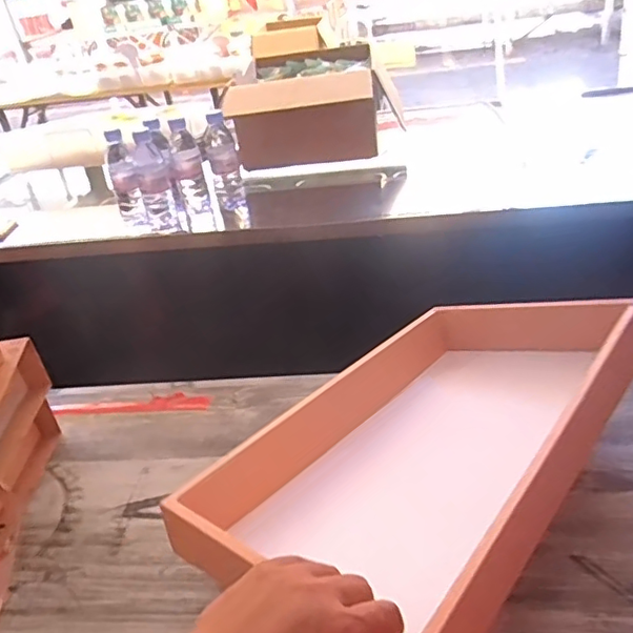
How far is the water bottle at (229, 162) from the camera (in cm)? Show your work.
Edges: (211, 111), (240, 229)
True span ≈ 23.3 cm
Apparent span = √((240 − 211)² + (229 − 111)²) = 122 px
Focal length ≈ 600 px
Depth = focal length × true span ÷ apparent span = 600 × 23.3 ÷ 122 = 114.6 cm
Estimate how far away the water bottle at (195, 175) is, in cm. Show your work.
Edges: (174, 118), (207, 231)
True span ≈ 23.0 cm
Apparent span = √((207 − 174)² + (231 − 118)²) = 118 px
Depth = focal length × true span ÷ apparent span = 600 × 23.0 ÷ 118 = 116.9 cm
